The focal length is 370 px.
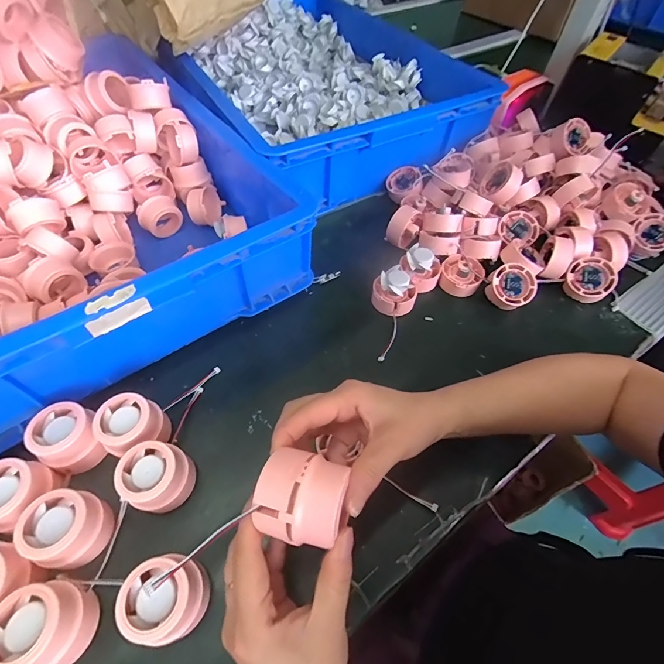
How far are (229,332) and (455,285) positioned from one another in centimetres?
28.8

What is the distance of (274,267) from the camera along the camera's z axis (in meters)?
0.435

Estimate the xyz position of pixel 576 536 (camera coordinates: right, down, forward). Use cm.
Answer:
(63.5, 53.2, 96.1)

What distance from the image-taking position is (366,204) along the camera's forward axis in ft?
1.861

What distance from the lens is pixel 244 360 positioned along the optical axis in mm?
418

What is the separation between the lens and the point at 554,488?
0.914 metres

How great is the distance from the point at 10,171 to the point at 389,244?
45.7cm

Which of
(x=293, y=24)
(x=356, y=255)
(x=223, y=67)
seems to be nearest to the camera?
(x=356, y=255)

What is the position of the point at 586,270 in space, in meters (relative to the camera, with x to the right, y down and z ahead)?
(0.314, -0.076, 0.456)

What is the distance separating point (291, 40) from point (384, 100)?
290 millimetres

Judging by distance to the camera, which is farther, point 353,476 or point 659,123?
point 659,123

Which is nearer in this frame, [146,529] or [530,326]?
[146,529]

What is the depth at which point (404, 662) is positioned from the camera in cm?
39.2

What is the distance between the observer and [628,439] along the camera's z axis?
317 mm

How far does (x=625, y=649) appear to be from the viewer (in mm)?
334

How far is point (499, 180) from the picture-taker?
1.708 ft

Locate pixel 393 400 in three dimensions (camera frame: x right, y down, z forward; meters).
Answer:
(0.045, 0.050, 0.270)

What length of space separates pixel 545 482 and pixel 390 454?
88.1 cm

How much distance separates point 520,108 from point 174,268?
65.0 centimetres

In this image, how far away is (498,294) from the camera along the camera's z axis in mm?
450

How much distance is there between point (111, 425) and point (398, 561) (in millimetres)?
276

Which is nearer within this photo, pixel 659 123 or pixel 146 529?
pixel 146 529

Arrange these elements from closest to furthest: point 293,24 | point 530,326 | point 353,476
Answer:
point 353,476, point 530,326, point 293,24
